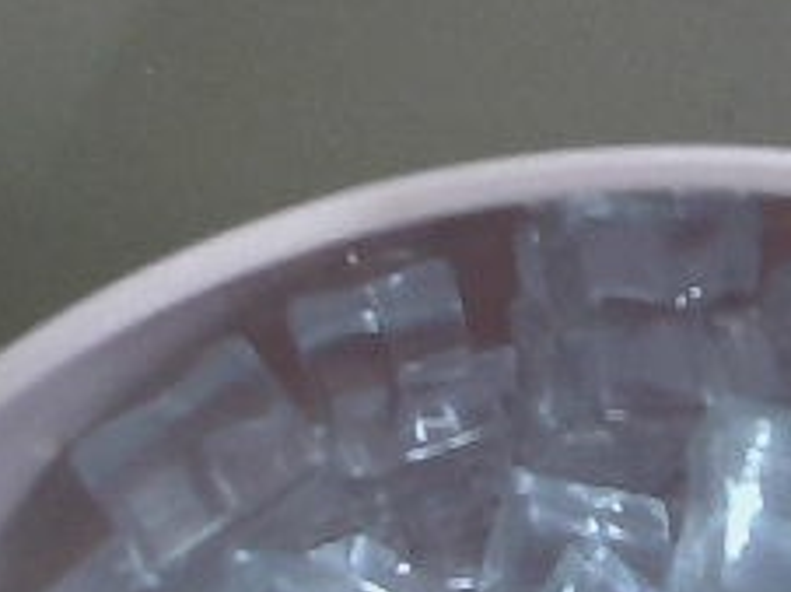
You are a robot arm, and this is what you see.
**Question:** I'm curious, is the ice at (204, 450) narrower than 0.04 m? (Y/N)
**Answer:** Y

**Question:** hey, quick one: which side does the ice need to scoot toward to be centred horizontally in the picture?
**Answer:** right

